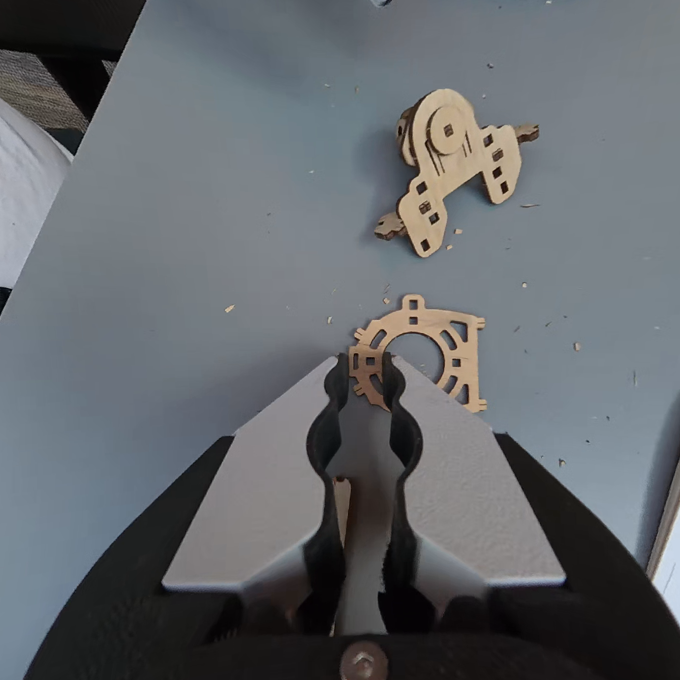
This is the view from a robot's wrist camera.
Estimate the camera's range to the surface at (47, 374).
[A] 9.9 in
[B] 6.5 in
[C] 4.3 in

[B] 6.5 in

Tell me the distance from the viewpoint to the surface at (235, 122).
[A] 7.5 in
[B] 12.3 in

[A] 7.5 in

is the surface at (458, 443) more distant from the lens than the surface at (590, 587)
[A] No
[B] Yes

[B] Yes

The surface at (21, 61) is how far from the camera?
[A] 21.6 in
[B] 47.4 in

[B] 47.4 in

What's the camera's distance to the surface at (640, 100)?
[A] 7.0 in
[B] 12.2 in
[C] 4.0 in

[A] 7.0 in

